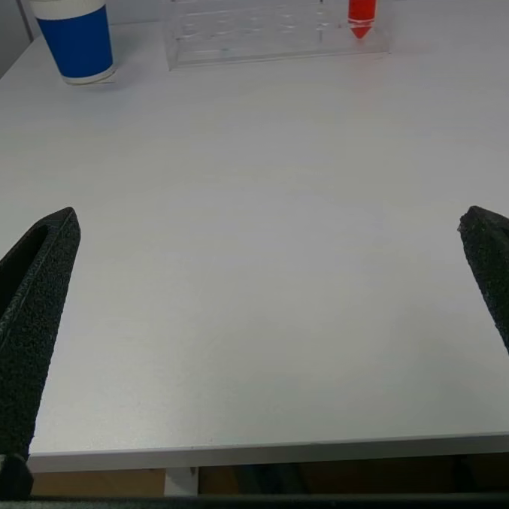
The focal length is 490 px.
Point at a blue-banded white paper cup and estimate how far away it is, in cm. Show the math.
Position in the image: (69, 10)
Opposite edges: (46, 38), (106, 21)
Span in the image = sqrt((106 - 46)**2 + (38 - 21)**2) = 62 px
True span ~ 6.5 cm
Distance from the camera = focal length * true span / span in the image = 490 * 6.5 / 62 = 51.4 cm
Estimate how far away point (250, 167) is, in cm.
38.1
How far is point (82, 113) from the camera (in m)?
0.480
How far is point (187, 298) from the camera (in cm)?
28.2
